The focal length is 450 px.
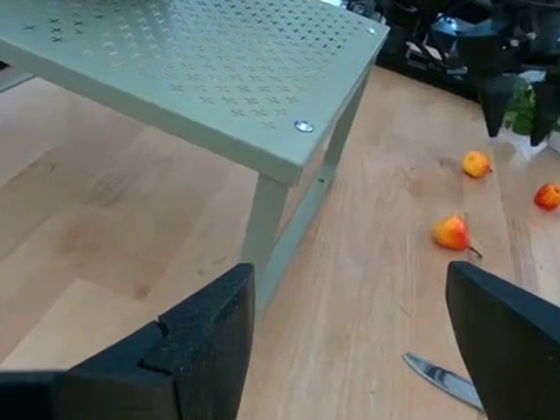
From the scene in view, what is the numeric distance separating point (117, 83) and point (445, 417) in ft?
0.897

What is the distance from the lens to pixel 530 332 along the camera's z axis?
0.070 metres

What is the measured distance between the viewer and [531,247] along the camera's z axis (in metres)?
0.434

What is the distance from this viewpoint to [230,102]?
0.210 metres

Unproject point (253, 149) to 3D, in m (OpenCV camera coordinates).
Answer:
(-0.011, -0.026, 0.189)

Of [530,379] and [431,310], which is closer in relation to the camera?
[530,379]

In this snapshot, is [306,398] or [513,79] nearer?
[306,398]

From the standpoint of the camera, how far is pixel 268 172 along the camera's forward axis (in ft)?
0.632

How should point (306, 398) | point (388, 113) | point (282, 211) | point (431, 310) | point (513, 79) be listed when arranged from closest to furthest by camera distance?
point (282, 211)
point (306, 398)
point (431, 310)
point (513, 79)
point (388, 113)

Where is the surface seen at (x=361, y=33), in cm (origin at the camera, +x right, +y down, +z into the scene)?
(6.0, -12.9, 32.0)

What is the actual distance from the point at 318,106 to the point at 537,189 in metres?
0.417

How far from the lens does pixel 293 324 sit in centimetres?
31.1

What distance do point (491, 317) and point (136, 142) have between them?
1.261ft

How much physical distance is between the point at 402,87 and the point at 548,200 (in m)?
0.267

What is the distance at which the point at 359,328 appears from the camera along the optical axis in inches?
12.55

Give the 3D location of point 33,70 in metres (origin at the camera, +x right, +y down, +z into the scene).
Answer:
(-0.113, -0.064, 0.208)

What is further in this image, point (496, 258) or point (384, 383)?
point (496, 258)

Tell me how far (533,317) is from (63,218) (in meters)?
0.330

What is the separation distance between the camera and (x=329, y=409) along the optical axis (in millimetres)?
271

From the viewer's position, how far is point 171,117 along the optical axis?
19.5cm

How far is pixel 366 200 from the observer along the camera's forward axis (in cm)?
42.9

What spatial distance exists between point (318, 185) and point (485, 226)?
178mm

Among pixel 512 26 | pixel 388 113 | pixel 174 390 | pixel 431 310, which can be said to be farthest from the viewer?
pixel 388 113
